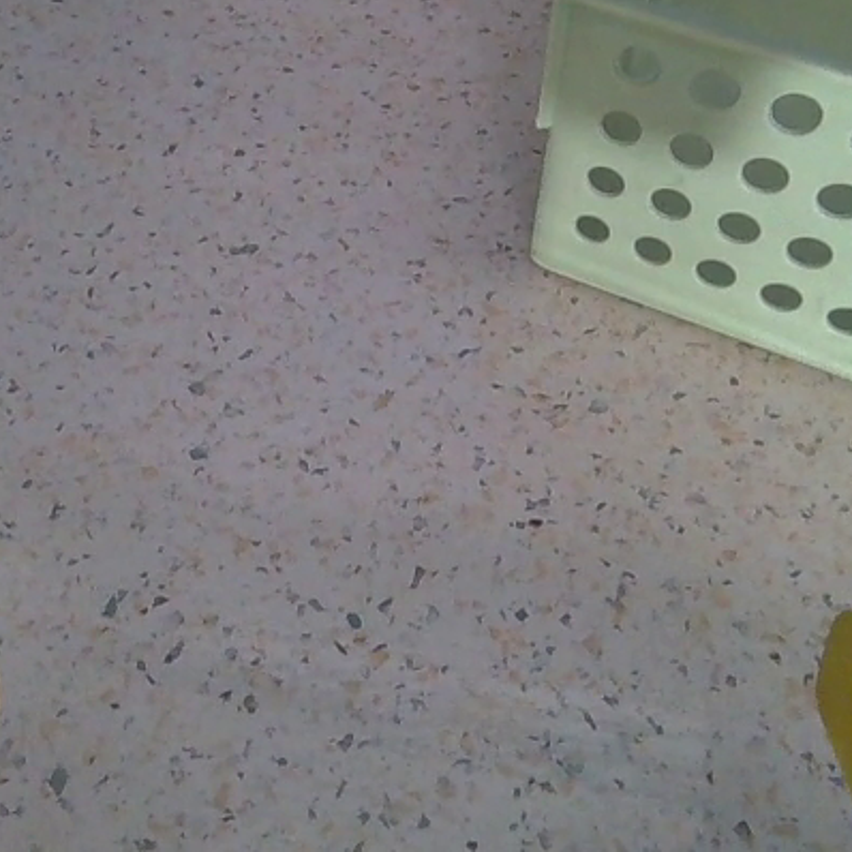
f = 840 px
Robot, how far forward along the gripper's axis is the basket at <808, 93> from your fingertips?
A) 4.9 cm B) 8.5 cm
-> B
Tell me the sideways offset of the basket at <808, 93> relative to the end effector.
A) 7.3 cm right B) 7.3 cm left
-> A
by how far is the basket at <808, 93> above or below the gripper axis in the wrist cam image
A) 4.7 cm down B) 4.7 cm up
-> B
